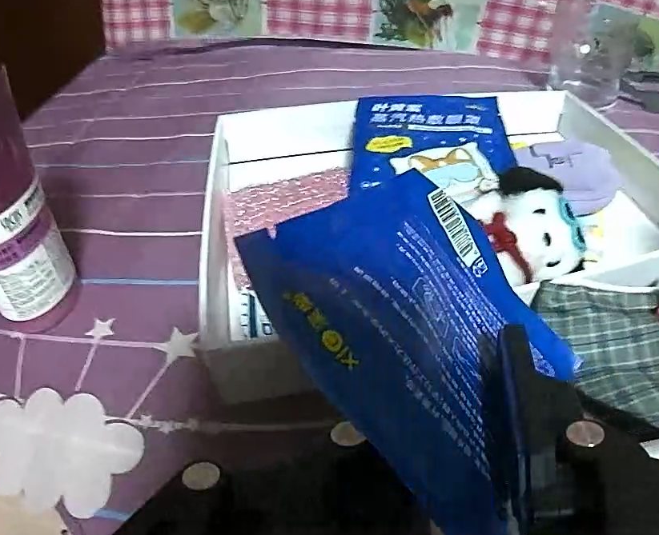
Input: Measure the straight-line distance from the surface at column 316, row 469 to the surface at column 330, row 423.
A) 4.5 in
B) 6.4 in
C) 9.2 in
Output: A
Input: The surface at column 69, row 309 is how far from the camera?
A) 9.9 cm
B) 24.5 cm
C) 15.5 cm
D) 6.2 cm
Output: B
